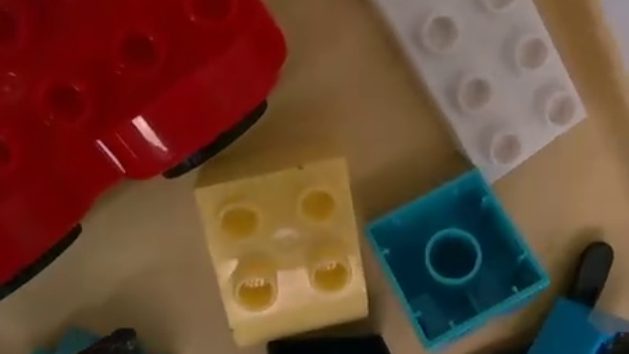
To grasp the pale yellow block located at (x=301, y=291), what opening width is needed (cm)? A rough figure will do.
3 cm.
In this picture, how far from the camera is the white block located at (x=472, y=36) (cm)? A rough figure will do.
13 cm.
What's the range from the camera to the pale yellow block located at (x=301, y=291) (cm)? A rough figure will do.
12 cm.
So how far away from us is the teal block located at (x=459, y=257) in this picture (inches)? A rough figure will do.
5 in.
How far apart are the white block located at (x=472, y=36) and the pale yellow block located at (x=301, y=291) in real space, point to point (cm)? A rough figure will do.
7 cm.
